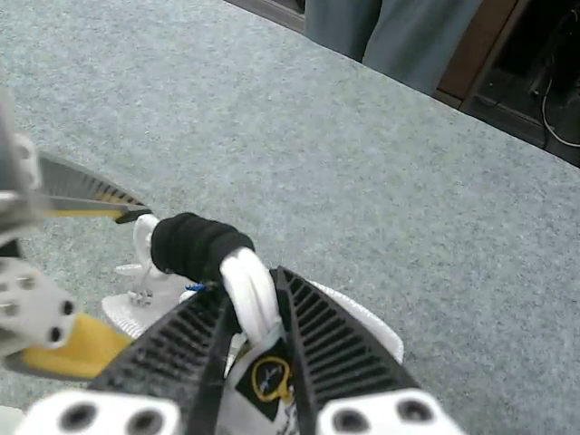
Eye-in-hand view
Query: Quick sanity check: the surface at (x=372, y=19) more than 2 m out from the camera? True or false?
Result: false
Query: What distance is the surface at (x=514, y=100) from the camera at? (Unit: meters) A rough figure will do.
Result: 1.37 m
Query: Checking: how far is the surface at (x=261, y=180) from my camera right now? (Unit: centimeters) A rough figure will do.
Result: 42 cm
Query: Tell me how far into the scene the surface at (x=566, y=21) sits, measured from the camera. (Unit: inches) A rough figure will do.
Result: 50 in
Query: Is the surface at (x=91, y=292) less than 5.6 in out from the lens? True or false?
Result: false
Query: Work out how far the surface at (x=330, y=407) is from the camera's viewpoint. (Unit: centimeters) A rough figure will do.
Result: 8 cm
